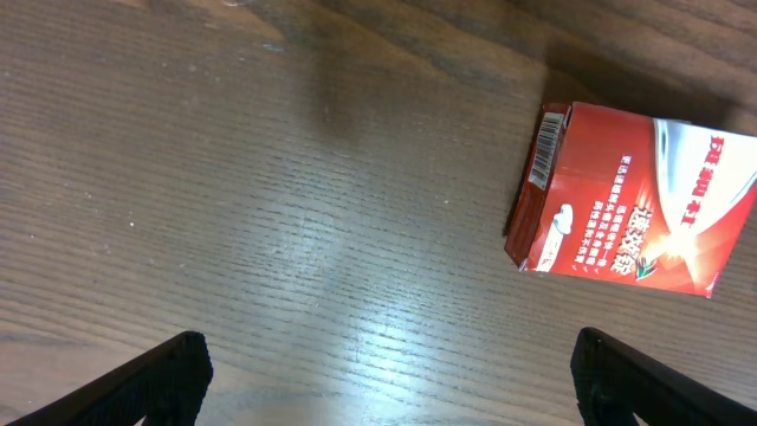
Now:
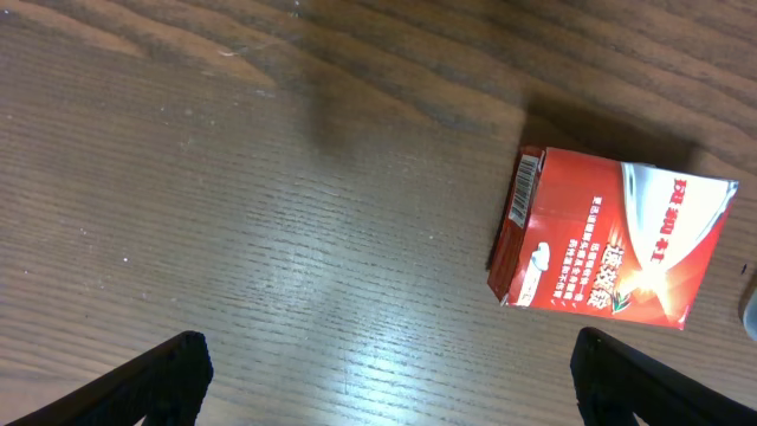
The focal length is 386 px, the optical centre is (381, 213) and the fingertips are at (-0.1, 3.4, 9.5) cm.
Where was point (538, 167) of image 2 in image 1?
[564, 124]
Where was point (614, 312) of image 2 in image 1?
[638, 279]
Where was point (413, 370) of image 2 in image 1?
[425, 339]
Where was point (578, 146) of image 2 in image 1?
[606, 102]
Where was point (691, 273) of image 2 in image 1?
[723, 238]
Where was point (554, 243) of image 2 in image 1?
[578, 205]
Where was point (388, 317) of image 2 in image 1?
[401, 285]
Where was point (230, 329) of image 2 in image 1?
[239, 296]
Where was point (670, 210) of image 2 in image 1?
[704, 170]
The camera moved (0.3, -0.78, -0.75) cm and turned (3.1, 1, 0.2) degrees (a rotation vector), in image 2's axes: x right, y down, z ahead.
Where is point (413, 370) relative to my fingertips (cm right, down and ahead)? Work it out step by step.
In image 1: (425, 339)
Lens distortion: small
Corrected for the turn = (425, 339) rotated by (-3.1, -1, -0.2) degrees = (419, 362)
Parallax in y = 362 − 370 = -8 px, too small to triangulate
Estimated depth ≈ 21.5 cm
Right of the camera = (x − centre x) × depth / focal length = (413 − 381) × 21.5 / 386 = 1.8 cm
Down from the camera = (y − centre y) × depth / focal length = (370 − 213) × 21.5 / 386 = 8.7 cm
From the fingertips = (right, down, depth) − fingertips = (1.8, 8.7, 21.5) − (-0.1, 3.4, 9.5) = (1.9, 5.3, 12.0) cm
Would the fingertips close on that exact spot? no
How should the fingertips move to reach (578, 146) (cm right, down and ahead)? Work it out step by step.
In image 1: (606, 102)
Lens distortion: small
Corrected for the turn = (606, 102) rotated by (-3.1, -1, -0.2) degrees = (594, 125)
Parallax in y = 125 − 146 = -21 px
Pixels from centre = 125 − 213 = -88 px
Depth = (focal length × move down − pixels from centre × move ahead) / parallax = (386 × (-0.78) − (-88) × (-0.75)) / (-21) = (-301.08 − 66) / (-21) = -367.08 / (-21) = 17.5 cm
Right of the camera = (x − centre x) × depth / focal length = (578 − 381) × 17.5 / 386 = 8.9 cm
Down from the camera = (y − centre y) × depth / focal length = (146 − 213) × 17.5 / 386 = -3.0 cm
From the fingertips = (right, down, depth) − fingertips = (8.9, -3.0, 17.5) − (-0.1, 3.4, 9.5) = (9.0, -6.4, 8.0) cm
Would the fingertips close on that exact spot? no
